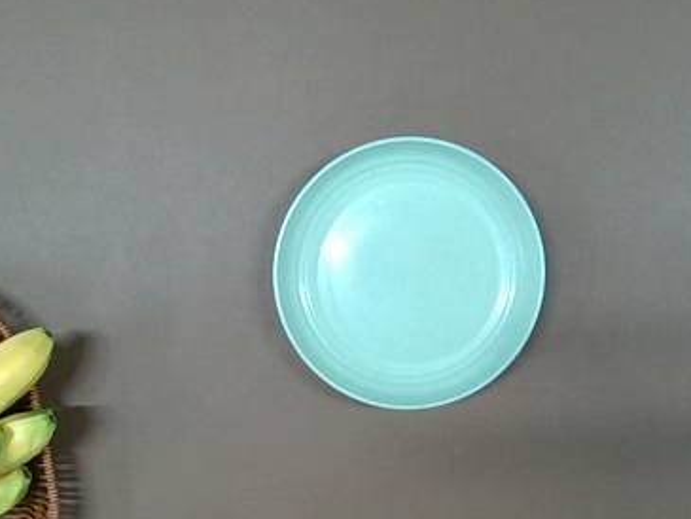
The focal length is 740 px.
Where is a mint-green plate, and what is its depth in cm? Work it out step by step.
Position in the image: (409, 262)
Opposite edges: (273, 272), (544, 272)
Size in pixels = 544 - 273 = 271 px
Real size ~ 19.9 cm
Depth = focal length * real size / size in pixels = 740 * 19.9 / 271 = 54.3 cm
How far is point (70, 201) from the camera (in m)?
0.562
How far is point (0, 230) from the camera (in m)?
0.566
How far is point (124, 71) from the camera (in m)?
0.549
